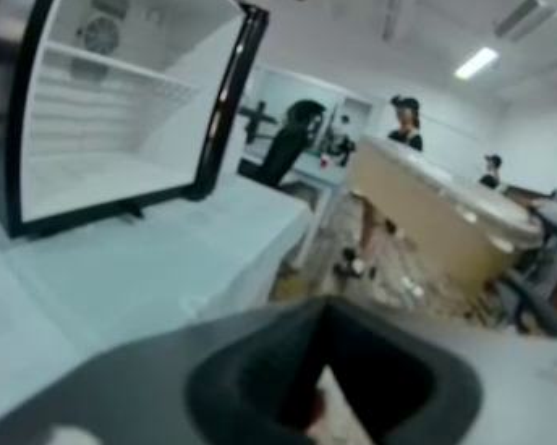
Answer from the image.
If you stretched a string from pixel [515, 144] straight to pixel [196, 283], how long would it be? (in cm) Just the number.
482
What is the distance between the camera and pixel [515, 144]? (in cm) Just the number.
274
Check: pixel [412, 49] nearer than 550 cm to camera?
yep
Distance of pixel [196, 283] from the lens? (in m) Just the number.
0.35
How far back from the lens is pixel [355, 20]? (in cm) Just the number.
335
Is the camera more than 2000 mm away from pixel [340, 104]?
yep
